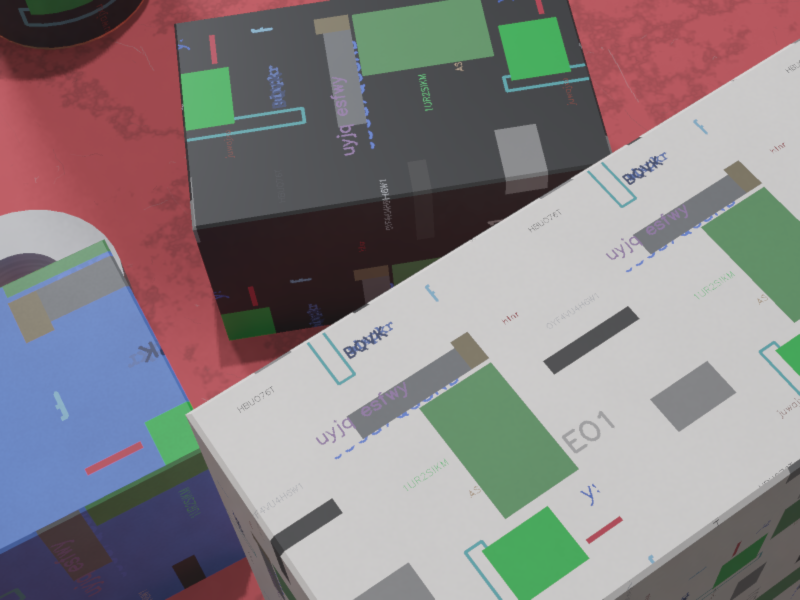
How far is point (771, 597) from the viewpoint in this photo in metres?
0.273

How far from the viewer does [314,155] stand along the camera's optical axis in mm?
392

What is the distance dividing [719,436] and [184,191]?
11.79 inches

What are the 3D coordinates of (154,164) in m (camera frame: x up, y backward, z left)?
(0.047, -0.475, 0.084)

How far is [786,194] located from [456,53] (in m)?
0.201

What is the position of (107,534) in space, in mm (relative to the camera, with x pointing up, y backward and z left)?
(-59, -346, 73)

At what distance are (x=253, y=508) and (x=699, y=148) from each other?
93 mm

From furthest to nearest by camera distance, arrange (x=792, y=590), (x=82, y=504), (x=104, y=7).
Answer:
(x=104, y=7) → (x=82, y=504) → (x=792, y=590)

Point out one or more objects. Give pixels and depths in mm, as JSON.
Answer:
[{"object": "box", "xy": [370, 142], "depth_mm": 394}]

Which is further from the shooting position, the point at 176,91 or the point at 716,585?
the point at 176,91

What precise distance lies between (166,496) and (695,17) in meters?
0.268

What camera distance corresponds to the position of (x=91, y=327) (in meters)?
0.356

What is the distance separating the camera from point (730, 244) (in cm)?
21.6

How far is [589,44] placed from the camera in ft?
1.614

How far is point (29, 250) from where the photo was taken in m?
0.437

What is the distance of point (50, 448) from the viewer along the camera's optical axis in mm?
339

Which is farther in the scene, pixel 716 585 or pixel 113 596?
pixel 113 596

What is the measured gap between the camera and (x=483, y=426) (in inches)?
7.98
